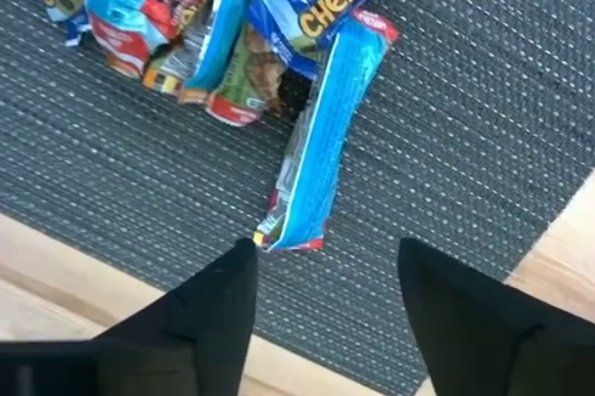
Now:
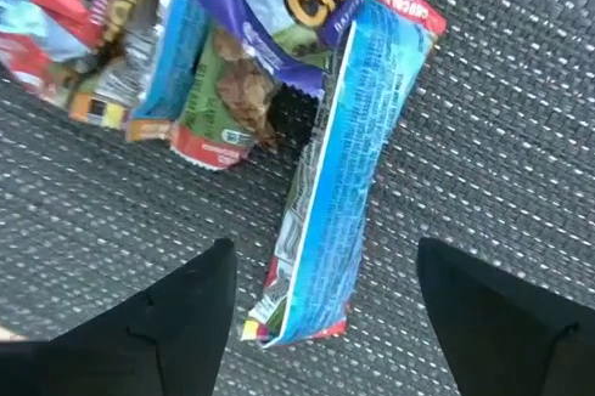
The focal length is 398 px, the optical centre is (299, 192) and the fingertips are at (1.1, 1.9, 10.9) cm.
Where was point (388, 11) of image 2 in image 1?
[360, 25]
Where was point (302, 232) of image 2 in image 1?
[296, 175]
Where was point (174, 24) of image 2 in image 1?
[219, 26]
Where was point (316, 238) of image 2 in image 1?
[305, 182]
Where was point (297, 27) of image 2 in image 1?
[304, 36]
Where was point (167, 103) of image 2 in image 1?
[208, 78]
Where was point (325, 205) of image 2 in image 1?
[313, 155]
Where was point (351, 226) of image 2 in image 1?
[330, 166]
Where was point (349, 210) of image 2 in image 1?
[330, 156]
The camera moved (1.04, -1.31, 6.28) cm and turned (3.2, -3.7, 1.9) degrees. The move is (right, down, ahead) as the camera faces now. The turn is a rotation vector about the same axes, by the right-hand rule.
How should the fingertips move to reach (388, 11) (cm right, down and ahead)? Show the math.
Same point in image 1: (360, 25)
Lens distortion: small
Corrected for the turn = (360, 25) rotated by (-3.2, 3.7, -1.9) degrees = (380, 47)
Parallax in y = 47 - 11 = 36 px
Pixels from centre = 47 - 192 = -145 px
Depth = (focal length * move down - pixels from centre * move ahead) / parallax = (398 * (-1.31) - (-145) * 6.28) / 36 = (-521.38 - (-910.6)) / 36 = 389.22 / 36 = 10.8 cm
Right of the camera = (x - centre x) * depth / focal length = (388 - 299) * 10.8 / 398 = 2.4 cm
Down from the camera = (y - centre y) * depth / focal length = (11 - 192) * 10.8 / 398 = -4.9 cm
From the fingertips = (right, down, depth) - fingertips = (2.4, -4.9, 10.8) - (1.1, 1.9, 10.9) = (1.3, -6.8, -0.1) cm
Between the fingers? no
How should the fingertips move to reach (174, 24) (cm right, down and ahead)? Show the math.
Same point in image 1: (219, 26)
Lens distortion: small
Corrected for the turn = (219, 26) rotated by (-3.2, 3.7, -1.9) degrees = (242, 55)
Parallax in x = 242 - 174 = 68 px
Pixels from centre = 242 - 299 = -57 px
Depth = (focal length * move right - pixels from centre * move ahead) / parallax = (398 * 1.04 - (-57) * 6.28) / 68 = (413.92 - (-357.96)) / 68 = 771.88 / 68 = 11.4 cm
Right of the camera = (x - centre x) * depth / focal length = (174 - 299) * 11.4 / 398 = -3.6 cm
Down from the camera = (y - centre y) * depth / focal length = (24 - 192) * 11.4 / 398 = -4.8 cm
From the fingertips = (right, down, depth) - fingertips = (-3.6, -4.8, 11.4) - (1.1, 1.9, 10.9) = (-4.7, -6.7, 0.5) cm
Between the fingers? no
